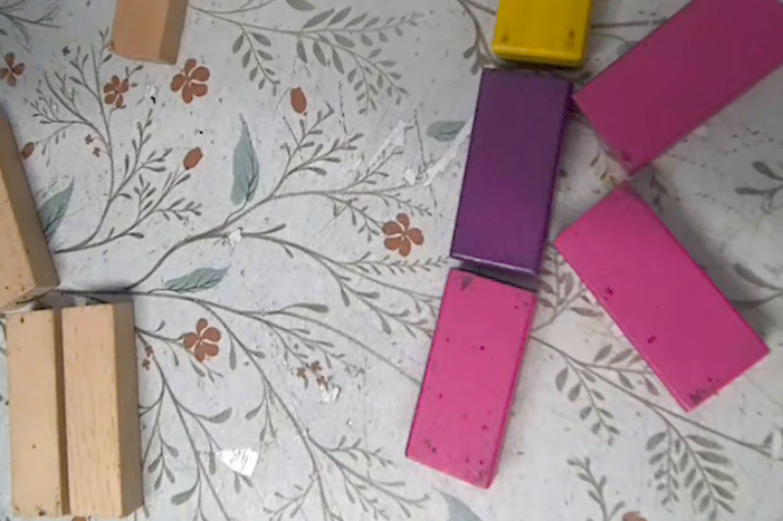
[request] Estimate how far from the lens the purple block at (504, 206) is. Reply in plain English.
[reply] The purple block at (504, 206) appears at a camera distance of 24.1 cm.
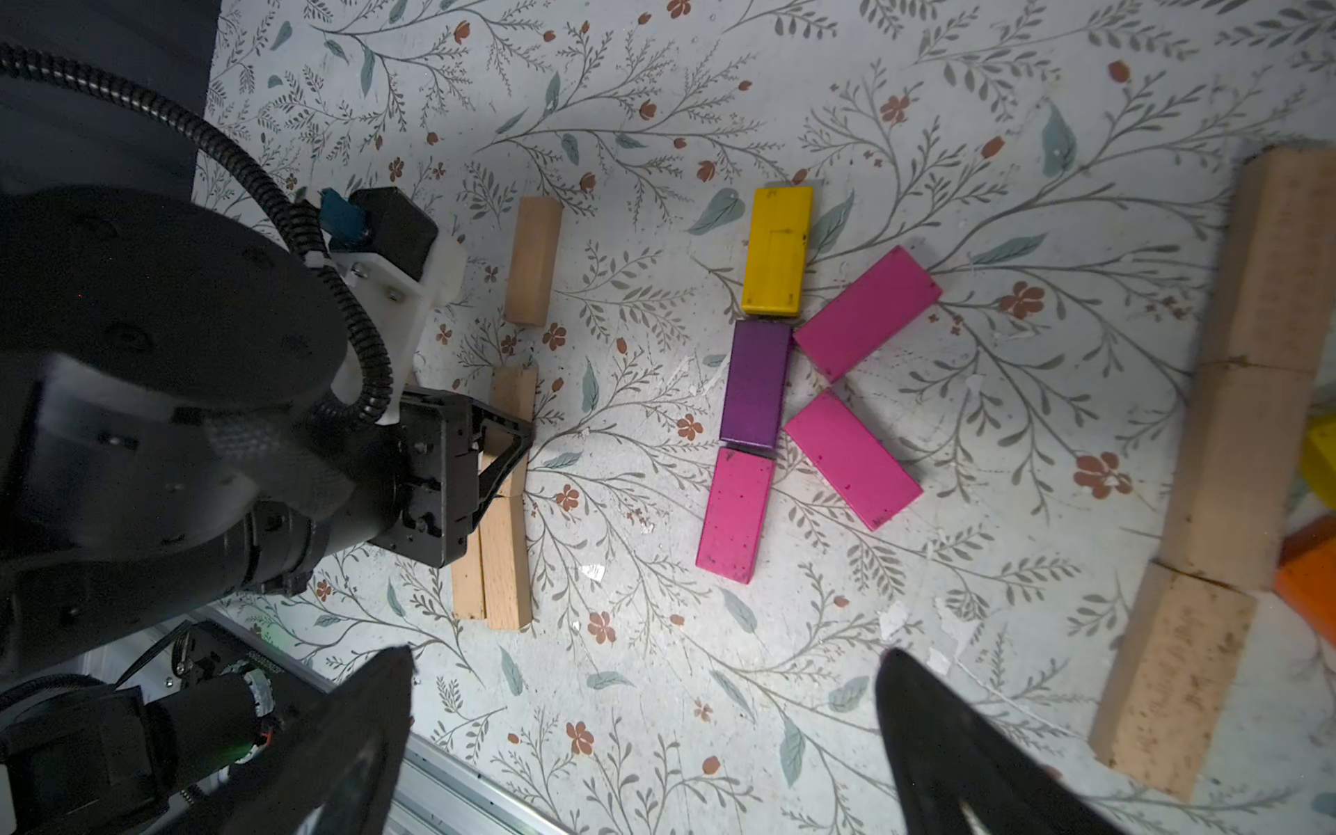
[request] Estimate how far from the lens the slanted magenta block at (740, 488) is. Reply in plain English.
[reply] The slanted magenta block at (740, 488) appears at a camera distance of 23.9 cm.
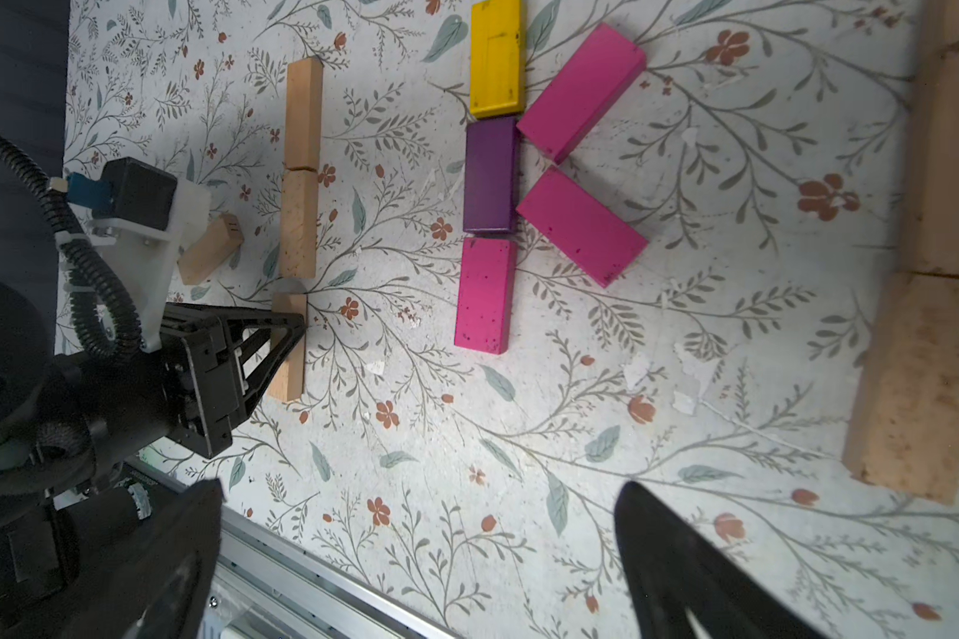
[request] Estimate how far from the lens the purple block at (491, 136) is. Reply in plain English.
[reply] The purple block at (491, 136) appears at a camera distance of 22.5 cm.
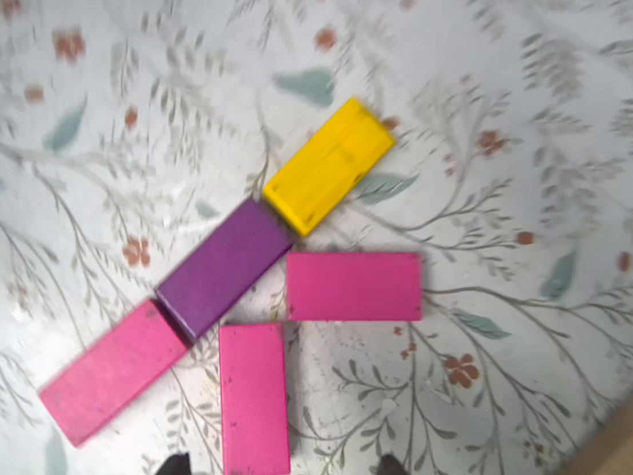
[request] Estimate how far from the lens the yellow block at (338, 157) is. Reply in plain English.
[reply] The yellow block at (338, 157) appears at a camera distance of 17.7 cm.
